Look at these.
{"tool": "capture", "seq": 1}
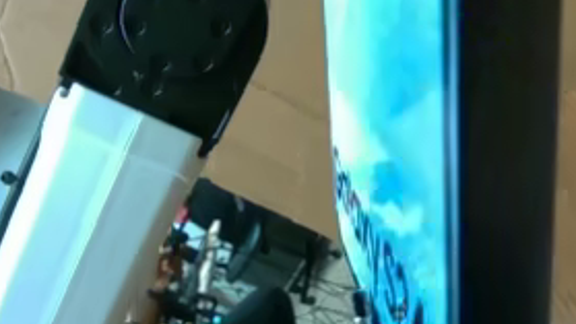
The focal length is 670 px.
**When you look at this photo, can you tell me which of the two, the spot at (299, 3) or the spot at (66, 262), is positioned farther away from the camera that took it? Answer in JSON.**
{"value": "spot at (299, 3)"}

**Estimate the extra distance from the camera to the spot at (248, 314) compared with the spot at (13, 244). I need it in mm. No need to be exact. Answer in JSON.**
{"value_mm": 2234}

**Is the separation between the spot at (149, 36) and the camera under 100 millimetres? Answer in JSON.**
{"value": false}

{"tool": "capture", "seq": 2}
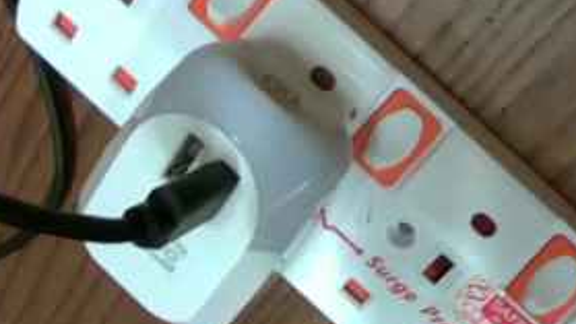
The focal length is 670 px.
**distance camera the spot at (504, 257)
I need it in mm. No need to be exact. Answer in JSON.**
{"value_mm": 162}

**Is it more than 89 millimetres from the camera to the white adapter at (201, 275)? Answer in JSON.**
{"value": true}

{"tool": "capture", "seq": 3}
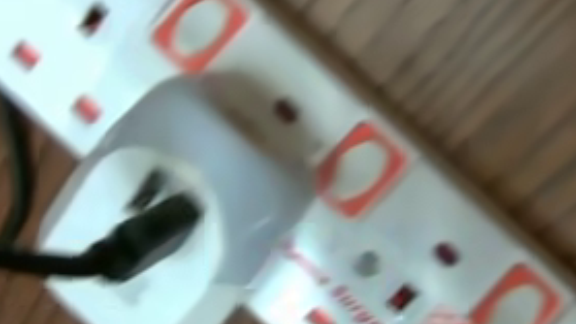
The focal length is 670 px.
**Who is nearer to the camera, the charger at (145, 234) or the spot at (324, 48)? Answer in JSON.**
{"value": "charger at (145, 234)"}

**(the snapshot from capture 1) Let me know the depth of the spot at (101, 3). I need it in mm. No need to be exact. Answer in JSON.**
{"value_mm": 244}

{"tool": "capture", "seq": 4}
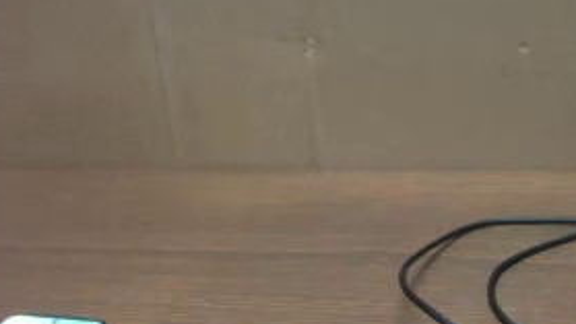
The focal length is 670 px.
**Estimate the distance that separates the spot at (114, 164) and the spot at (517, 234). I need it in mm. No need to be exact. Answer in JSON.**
{"value_mm": 425}

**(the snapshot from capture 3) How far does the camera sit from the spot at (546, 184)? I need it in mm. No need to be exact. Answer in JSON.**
{"value_mm": 177}

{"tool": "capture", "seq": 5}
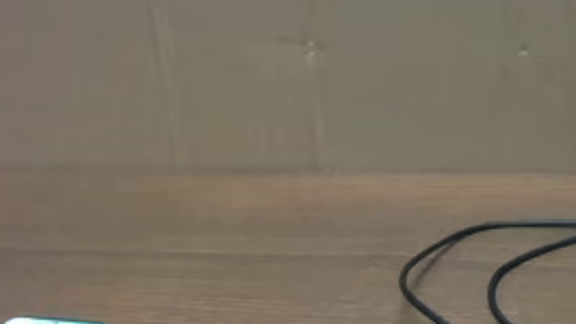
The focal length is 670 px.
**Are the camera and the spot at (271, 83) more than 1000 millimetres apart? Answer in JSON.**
{"value": false}

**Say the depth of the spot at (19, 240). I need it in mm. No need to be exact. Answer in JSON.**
{"value_mm": 601}

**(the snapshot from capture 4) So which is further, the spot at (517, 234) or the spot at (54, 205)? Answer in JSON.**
{"value": "spot at (54, 205)"}

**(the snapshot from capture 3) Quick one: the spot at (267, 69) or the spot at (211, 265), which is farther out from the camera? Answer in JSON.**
{"value": "spot at (267, 69)"}

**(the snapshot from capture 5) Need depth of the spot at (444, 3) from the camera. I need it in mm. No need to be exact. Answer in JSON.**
{"value_mm": 575}

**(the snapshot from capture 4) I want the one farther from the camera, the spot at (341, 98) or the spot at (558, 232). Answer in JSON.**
{"value": "spot at (341, 98)"}

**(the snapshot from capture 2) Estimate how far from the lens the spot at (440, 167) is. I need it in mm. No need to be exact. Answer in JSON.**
{"value_mm": 165}

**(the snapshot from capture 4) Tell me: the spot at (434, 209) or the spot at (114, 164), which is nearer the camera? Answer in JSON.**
{"value": "spot at (434, 209)"}

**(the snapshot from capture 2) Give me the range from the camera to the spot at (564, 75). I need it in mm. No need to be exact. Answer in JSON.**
{"value_mm": 168}

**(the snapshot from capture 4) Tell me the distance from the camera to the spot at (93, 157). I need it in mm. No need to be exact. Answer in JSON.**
{"value_mm": 734}

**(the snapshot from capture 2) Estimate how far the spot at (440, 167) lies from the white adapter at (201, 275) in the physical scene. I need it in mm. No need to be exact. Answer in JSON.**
{"value_mm": 63}

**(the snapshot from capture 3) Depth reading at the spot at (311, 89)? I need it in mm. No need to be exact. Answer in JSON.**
{"value_mm": 173}

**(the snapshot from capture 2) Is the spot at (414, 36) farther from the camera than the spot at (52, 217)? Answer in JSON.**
{"value": true}

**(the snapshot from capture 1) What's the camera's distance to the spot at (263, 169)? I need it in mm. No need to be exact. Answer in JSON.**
{"value_mm": 926}

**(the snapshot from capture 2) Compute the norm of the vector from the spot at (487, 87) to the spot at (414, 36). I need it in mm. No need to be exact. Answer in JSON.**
{"value_mm": 25}

